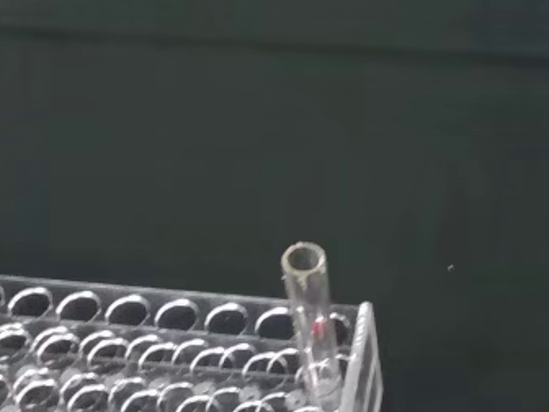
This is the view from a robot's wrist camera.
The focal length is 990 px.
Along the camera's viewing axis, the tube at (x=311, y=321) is 38 centimetres out.
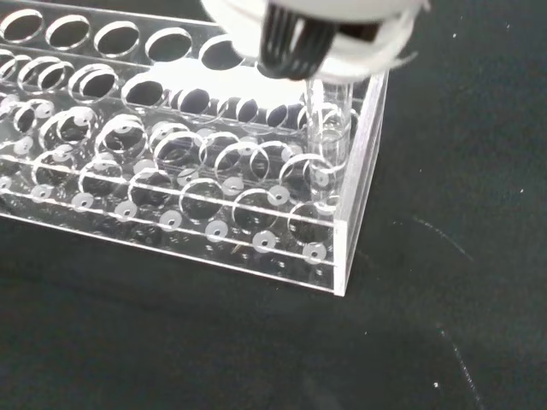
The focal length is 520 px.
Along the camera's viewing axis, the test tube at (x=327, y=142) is 19 centimetres out.
